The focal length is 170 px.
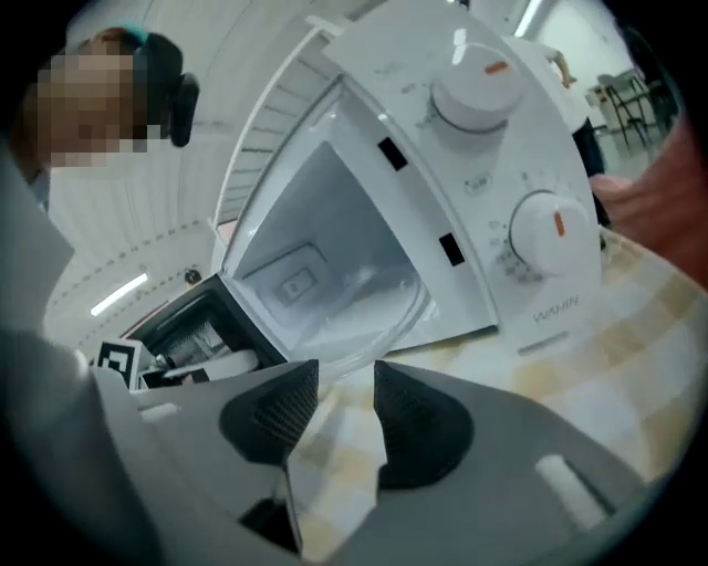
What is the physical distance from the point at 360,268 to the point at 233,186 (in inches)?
58.85

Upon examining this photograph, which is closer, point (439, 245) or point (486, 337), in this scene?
point (439, 245)

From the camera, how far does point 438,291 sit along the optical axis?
127 mm

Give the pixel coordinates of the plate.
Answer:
(360,304)

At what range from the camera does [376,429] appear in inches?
4.90

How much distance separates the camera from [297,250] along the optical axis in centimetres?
40.5

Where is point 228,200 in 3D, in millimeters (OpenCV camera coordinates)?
(-1153, -740, 1274)

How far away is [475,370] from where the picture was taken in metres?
0.115

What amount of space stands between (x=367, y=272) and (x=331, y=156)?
0.342 m

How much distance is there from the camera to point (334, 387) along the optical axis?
211mm

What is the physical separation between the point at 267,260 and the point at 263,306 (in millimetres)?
98

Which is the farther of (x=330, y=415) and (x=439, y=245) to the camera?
(x=330, y=415)

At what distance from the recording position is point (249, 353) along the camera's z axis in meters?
0.160

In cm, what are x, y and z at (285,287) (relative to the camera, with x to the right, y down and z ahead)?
(-14.5, 2.0, 35.7)

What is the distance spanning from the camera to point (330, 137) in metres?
0.102

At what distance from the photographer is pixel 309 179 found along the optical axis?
0.147 meters

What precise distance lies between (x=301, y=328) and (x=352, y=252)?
23.0 cm

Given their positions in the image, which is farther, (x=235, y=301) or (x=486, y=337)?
(x=235, y=301)
